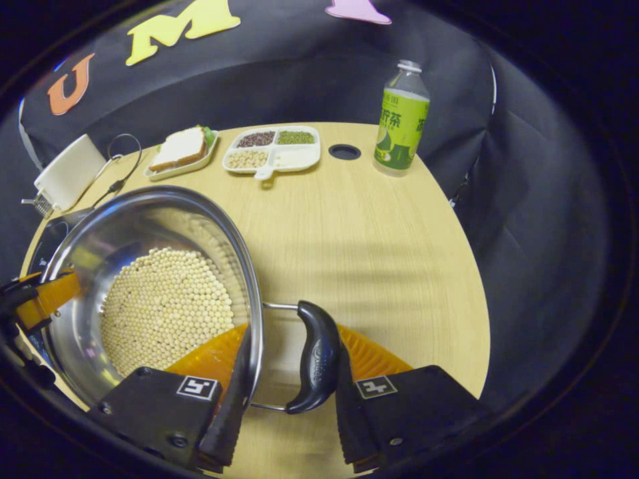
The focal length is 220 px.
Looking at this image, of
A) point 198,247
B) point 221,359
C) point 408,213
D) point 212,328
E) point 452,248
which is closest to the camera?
point 221,359

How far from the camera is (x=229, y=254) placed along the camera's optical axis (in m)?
0.157

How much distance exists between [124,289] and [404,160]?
425 millimetres

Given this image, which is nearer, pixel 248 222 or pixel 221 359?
pixel 221 359

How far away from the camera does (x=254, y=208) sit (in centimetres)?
27.0

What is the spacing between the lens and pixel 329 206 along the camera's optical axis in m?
0.270

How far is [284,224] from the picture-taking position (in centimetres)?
25.4

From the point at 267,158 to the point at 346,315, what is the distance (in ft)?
0.946

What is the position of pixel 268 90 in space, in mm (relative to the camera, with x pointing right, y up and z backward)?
(-114, 458, -430)

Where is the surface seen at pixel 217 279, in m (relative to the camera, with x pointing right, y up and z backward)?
(-0.099, -0.044, -0.189)

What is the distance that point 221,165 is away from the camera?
334 mm

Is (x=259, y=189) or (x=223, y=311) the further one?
(x=259, y=189)

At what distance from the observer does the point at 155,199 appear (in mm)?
162

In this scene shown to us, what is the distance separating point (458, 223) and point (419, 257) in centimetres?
10.2

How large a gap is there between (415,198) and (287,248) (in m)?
0.197

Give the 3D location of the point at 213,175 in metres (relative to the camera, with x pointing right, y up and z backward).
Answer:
(-0.176, 0.125, -0.317)

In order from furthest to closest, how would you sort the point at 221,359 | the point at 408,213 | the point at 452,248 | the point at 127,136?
the point at 127,136 → the point at 408,213 → the point at 452,248 → the point at 221,359

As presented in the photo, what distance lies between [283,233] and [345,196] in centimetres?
10.2

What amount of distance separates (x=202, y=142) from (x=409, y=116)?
362 mm

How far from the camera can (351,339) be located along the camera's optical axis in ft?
0.382

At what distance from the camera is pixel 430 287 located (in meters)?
0.205

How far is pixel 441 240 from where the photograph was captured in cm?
24.1

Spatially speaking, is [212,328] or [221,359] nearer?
[221,359]
